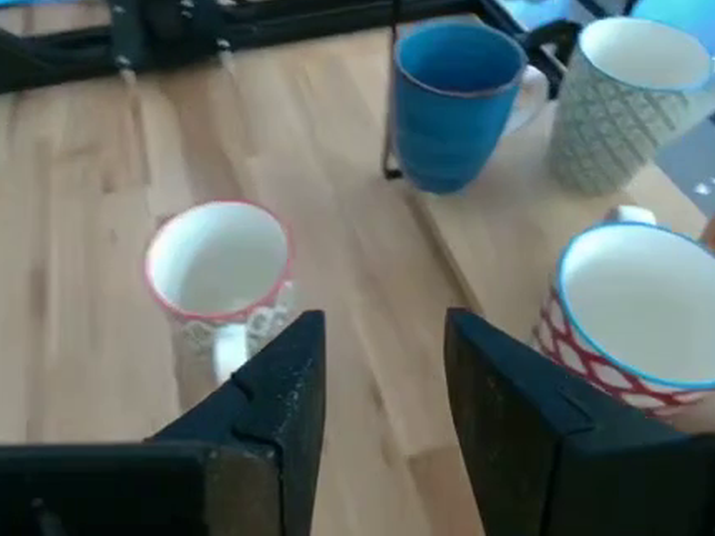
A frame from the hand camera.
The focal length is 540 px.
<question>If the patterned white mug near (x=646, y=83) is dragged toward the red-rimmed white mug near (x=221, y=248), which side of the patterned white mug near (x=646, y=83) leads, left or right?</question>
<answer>Left.</answer>
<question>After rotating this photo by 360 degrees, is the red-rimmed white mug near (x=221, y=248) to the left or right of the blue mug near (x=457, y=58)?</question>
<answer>Left.</answer>
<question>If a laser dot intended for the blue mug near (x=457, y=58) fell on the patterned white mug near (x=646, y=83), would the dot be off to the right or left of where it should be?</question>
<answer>Right.</answer>
